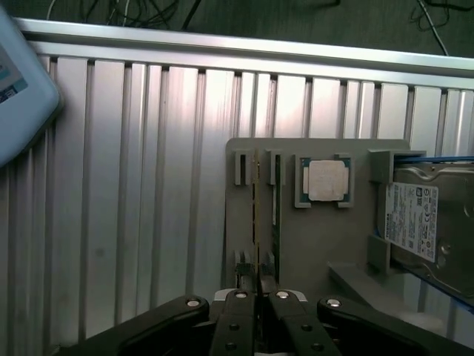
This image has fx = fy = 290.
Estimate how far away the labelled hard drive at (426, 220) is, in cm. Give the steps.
Real size ≈ 9.9 cm
Endpoints: (426, 163), (426, 279)
Size in the image = 279 - 163 = 116 px
Depth = focal length · real size / size in the image = 290 · 9.9 / 116 = 24.8 cm
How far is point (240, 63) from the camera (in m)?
0.321
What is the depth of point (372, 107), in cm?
33.0
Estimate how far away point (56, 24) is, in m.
0.309
